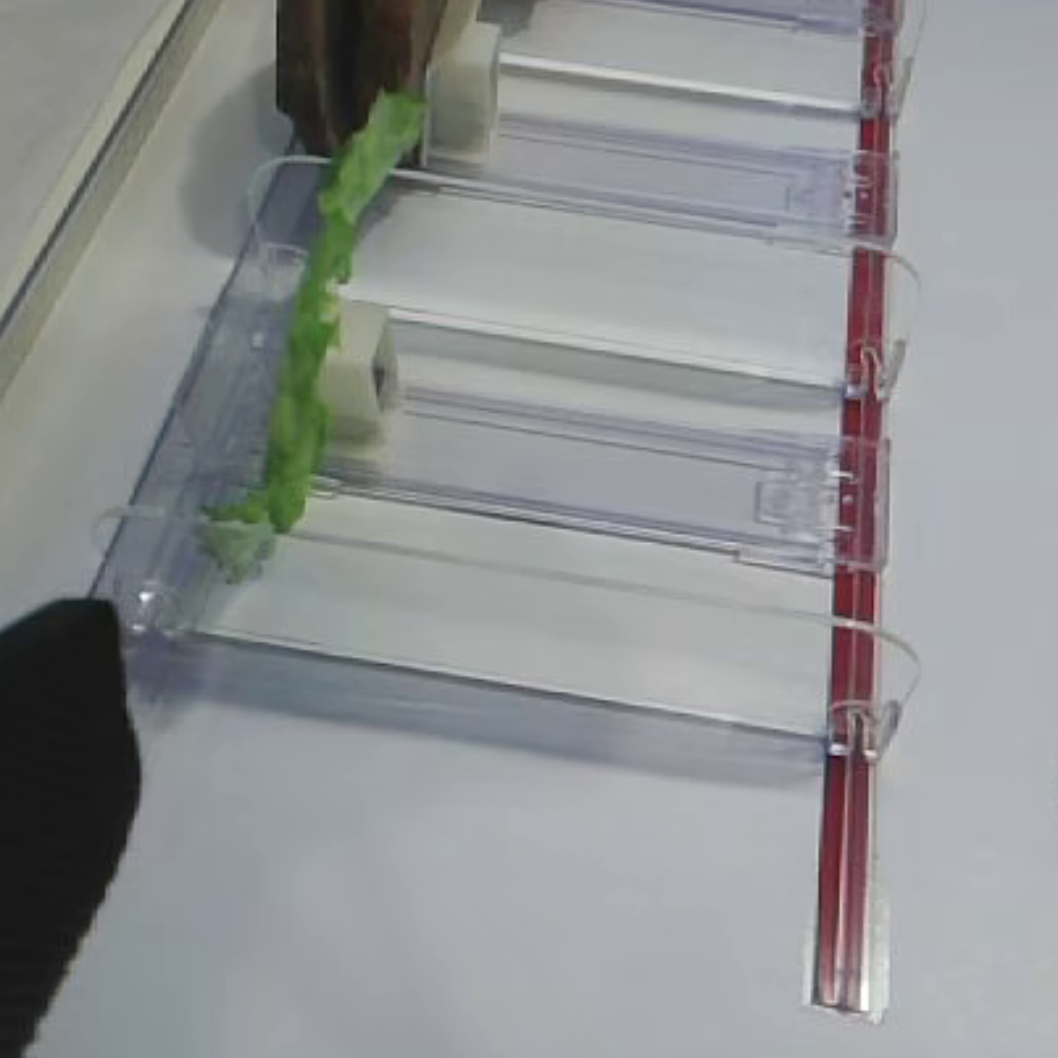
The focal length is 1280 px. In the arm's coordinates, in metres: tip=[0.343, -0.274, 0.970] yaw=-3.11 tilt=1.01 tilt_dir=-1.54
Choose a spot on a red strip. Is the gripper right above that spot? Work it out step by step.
Red strip: at (848, 793)
Going straight down, the gripper lands at: (608, 1025)
Error right in the picture ≈ 0.055 m
Error up in the picture ≈ 0.048 m
Picture right, in the arm's axes = (cos(yaw), sin(yaw)) = (cos(-3.11), sin(-3.11)) = (-1.000, -0.032)
Picture up, in the arm's axes = (-sin(yaw), cos(yaw)) = (0.032, -1.000)
Move = error right * picture right + error up * picture up = 0.055 * (-1.000, -0.032) + 0.048 * (0.032, -1.000) = (-0.053, -0.050) m
Goal = tip + move = (0.343, -0.274) + (-0.053, -0.050) = (0.290, -0.324) m
Distance to move = sqrt((-0.053)^2 + (-0.050)^2) = 0.073 m
Lined up (within 0.02 m)? 0.073 >= 0.02, so no
